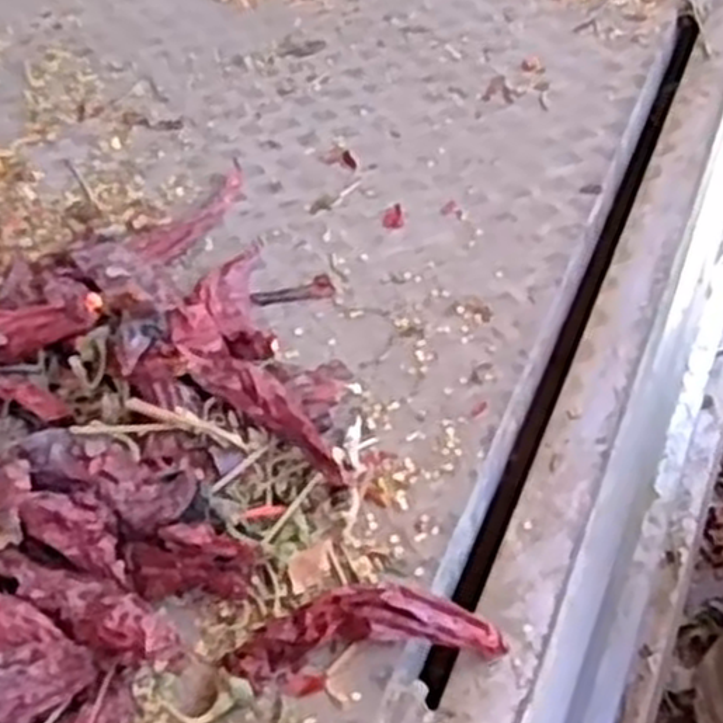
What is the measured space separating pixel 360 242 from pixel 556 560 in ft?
0.763

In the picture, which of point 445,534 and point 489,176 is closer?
point 445,534

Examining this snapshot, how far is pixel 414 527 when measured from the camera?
497 mm

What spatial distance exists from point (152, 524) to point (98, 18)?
19.40 inches

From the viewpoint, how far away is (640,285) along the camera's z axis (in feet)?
1.967

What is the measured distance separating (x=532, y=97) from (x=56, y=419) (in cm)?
37.6

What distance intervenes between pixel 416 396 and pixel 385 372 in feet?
0.074

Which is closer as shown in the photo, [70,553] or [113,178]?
[70,553]

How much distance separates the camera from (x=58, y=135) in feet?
2.417

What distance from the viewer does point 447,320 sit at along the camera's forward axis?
0.584m

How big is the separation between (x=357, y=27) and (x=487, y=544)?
0.437m

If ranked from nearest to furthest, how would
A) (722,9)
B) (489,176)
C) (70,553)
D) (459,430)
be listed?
(70,553) < (459,430) < (489,176) < (722,9)

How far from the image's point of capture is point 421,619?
44.6 cm

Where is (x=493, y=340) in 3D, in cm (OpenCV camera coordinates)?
(7.1, -1.1, 57.1)

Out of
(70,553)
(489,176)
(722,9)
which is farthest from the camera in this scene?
(722,9)

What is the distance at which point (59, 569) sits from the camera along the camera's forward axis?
468 millimetres

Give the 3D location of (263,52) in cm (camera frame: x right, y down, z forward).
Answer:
(-6.9, -22.1, 77.7)

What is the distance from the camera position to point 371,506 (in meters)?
0.507

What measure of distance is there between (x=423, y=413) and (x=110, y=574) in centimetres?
16.8

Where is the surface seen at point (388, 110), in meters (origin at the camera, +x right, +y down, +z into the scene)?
(0.019, -0.167, 0.718)

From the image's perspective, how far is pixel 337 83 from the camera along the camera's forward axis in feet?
2.448

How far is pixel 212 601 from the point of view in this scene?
0.476 m
